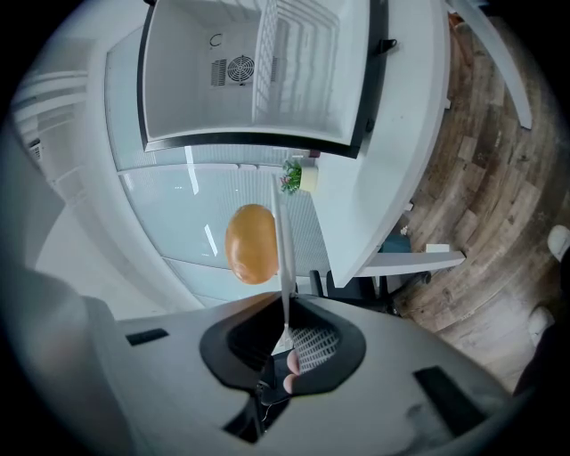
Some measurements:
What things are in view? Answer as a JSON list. ["golden-brown oval item", "white bin with black rim", "potted plant", "white table", "wood-look floor", "gripper"]
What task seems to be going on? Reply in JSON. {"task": "handling a golden-brown oval item with a gripper"}
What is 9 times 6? Nine times six is 54.
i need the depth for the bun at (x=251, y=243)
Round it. Looks like 0.12 meters.
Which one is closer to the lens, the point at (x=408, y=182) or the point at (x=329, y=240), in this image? The point at (x=408, y=182), by the look of it.
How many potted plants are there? Just one
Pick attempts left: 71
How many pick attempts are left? 71 attempts
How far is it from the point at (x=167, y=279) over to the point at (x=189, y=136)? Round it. Best guess: 2.61 meters.
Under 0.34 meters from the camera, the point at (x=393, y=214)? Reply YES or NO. YES
